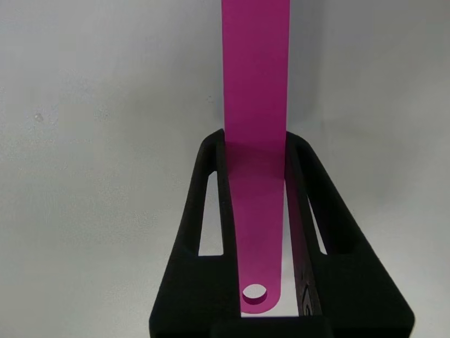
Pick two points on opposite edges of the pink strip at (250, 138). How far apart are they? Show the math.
Physical size ≈ 1.9 cm
Edges: (225, 138), (285, 138)
Size in the image = 285 - 225 = 60 px
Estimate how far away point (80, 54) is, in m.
0.123
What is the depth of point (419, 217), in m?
0.144
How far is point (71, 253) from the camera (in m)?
0.148
